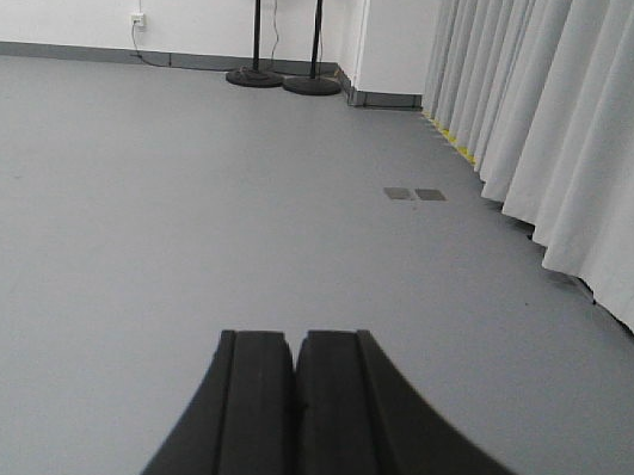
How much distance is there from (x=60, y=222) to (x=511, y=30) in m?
1.908

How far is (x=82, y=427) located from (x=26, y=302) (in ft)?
1.689

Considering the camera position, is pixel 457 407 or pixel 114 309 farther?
pixel 114 309

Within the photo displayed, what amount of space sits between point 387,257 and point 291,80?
7.526 feet

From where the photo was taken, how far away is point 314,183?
8.248 ft

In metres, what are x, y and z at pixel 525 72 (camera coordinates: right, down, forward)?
(0.770, -0.612, 2.206)

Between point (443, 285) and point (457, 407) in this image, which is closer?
point (457, 407)

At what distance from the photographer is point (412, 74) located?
11.738 ft

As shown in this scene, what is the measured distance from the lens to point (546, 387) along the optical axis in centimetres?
151.0

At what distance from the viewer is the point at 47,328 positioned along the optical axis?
1.510 meters

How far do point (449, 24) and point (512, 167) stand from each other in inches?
47.81

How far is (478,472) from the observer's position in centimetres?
9.2

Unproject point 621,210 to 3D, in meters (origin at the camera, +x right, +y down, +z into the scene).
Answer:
(0.873, -0.079, 1.745)

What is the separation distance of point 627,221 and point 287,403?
1830 mm

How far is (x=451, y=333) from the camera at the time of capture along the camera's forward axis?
5.472ft

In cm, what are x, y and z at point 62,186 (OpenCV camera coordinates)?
(-98.0, -19.6, 225.9)

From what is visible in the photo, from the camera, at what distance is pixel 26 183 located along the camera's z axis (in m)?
2.250

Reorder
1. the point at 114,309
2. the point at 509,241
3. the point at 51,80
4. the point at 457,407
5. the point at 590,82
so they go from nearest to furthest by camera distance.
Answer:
the point at 457,407, the point at 114,309, the point at 590,82, the point at 509,241, the point at 51,80

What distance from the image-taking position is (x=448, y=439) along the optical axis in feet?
0.328

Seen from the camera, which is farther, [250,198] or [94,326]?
[250,198]

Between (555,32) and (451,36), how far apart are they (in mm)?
1091

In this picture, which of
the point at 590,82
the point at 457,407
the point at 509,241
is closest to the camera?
the point at 457,407

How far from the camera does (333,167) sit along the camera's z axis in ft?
8.865
